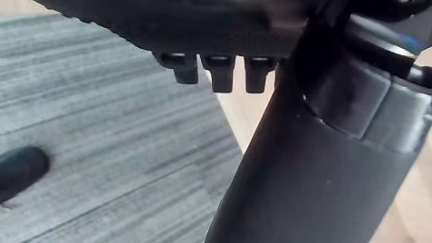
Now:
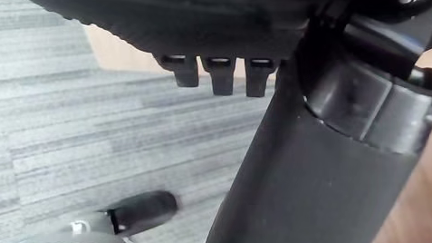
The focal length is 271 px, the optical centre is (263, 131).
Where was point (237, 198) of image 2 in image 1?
on the gripper
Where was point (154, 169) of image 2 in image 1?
[14, 129]
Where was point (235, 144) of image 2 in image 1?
[118, 94]
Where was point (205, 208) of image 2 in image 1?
[88, 166]
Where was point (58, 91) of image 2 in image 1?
out of view
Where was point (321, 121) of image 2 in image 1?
moved
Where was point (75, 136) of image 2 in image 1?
out of view
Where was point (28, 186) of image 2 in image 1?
out of view
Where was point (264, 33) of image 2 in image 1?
on the gripper
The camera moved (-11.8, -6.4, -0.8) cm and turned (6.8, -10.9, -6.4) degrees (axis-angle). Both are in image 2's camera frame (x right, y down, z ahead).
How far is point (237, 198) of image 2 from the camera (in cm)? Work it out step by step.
Match in image 1: it moves with the camera, so can't triangulate
Estimated depth ≈ 6.0 cm
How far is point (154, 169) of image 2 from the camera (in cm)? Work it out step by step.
Match in image 1: (14, 129)
Lens distortion: small
Corrected for the turn = (14, 129) rotated by (-6.8, 10.9, 6.4) degrees = (95, 138)
Parallax in x = 95 - 154 = -59 px
Pixels from centre = 95 - 263 = -168 px
Depth = (focal length × move right - pixels from centre × move ahead) / parallax = (271 × (-11.8) - (-168) × (-0.8)) / (-59) = (-3197.8 - 134.4) / (-59) = -3332.2 / (-59) = 56.5 cm
